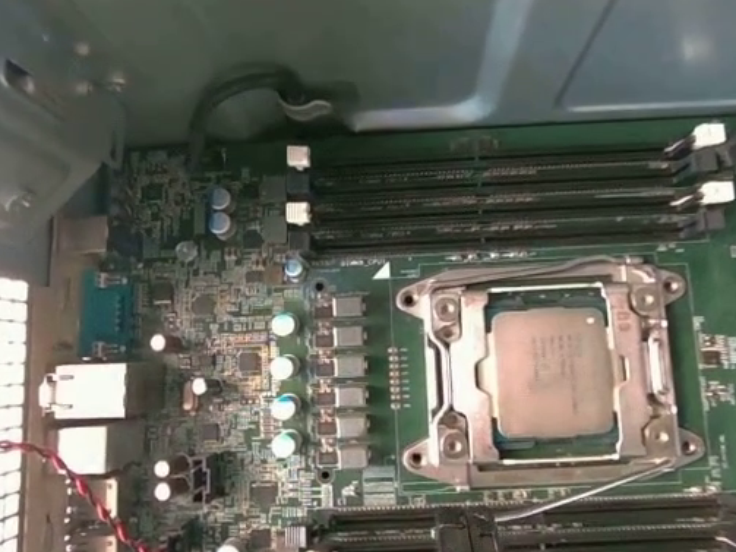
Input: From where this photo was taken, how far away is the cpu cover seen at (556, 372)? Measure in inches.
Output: 7.7
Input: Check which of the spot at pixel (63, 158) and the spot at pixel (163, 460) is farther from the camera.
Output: spot at pixel (163, 460)
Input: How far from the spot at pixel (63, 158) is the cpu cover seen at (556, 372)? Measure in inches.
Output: 6.4
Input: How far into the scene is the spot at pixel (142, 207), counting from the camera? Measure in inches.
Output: 8.8
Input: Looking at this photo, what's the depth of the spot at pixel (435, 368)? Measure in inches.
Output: 7.9
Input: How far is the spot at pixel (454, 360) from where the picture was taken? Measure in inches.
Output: 7.9
